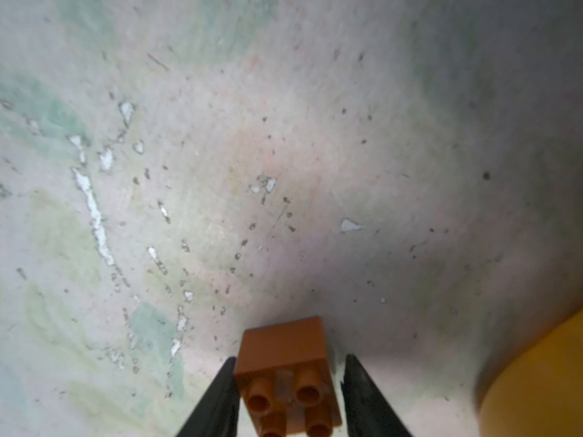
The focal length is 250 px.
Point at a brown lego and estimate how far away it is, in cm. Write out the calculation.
Pixel: (281, 370)
Endpoints: (240, 392), (330, 374)
Size in pixels = √((330 - 240)² + (392 - 374)²) = 92 px
Real size ≈ 3.0 cm
Depth = focal length · real size / size in pixels = 250 · 3.0 / 92 = 8.2 cm
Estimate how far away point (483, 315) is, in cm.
9.3
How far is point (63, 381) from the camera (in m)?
0.110
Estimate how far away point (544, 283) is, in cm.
8.8
